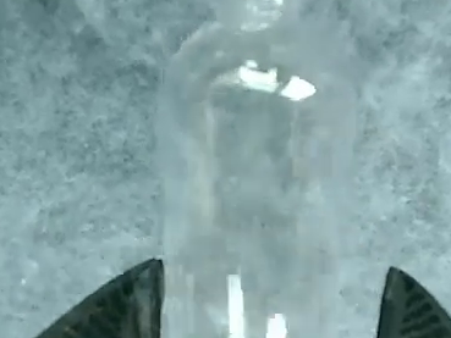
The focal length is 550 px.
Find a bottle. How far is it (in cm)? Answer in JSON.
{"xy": [257, 98], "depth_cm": 13.0}
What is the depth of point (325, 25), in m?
0.134
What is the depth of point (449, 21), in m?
0.134
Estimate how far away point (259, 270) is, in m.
0.145
